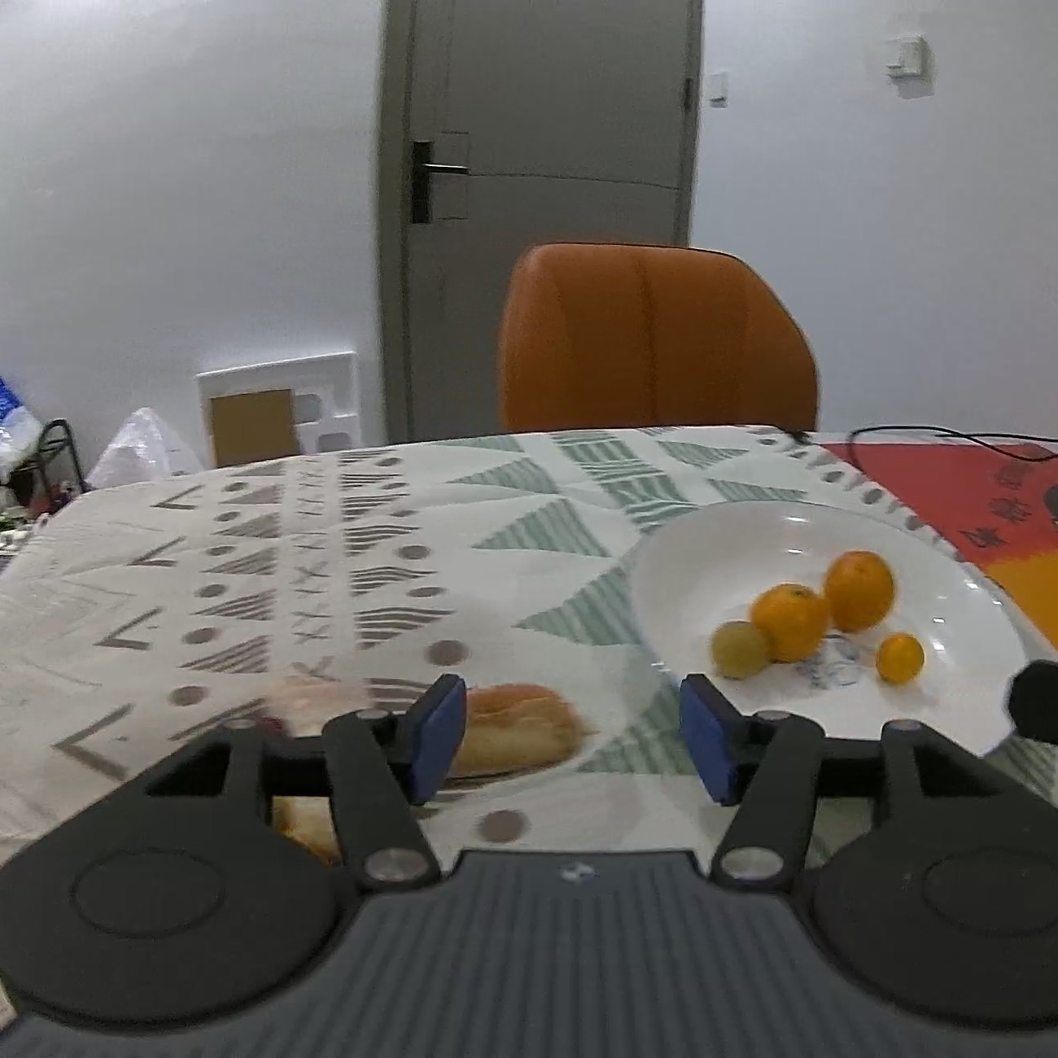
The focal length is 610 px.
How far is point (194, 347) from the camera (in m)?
1.36
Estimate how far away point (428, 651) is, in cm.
27.6
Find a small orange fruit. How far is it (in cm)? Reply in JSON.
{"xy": [901, 656], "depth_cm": 25.6}
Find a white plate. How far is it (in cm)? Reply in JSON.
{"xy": [971, 692], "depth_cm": 24.1}
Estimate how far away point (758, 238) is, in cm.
132.6
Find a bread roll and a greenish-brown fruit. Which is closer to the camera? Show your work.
Bread roll: pixel (510, 729), depth ≈ 22.9 cm
Greenish-brown fruit: pixel (739, 650), depth ≈ 26.0 cm
Comparison: 22.9 < 26.0
Answer: bread roll
